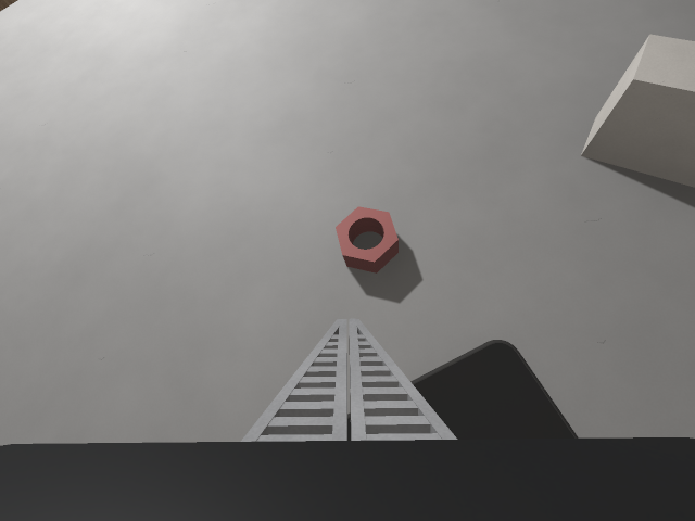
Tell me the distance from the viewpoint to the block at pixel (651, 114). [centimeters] 17.3 centimetres
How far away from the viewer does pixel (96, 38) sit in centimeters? 34.9 centimetres
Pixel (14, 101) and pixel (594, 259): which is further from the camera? Pixel (14, 101)
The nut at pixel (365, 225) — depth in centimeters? 20.6 centimetres
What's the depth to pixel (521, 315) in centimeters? 18.0 centimetres
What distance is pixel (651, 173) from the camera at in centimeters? 19.9 centimetres
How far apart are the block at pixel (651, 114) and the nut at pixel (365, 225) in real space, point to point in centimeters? 15.5 centimetres
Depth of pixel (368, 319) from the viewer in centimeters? 19.1 centimetres
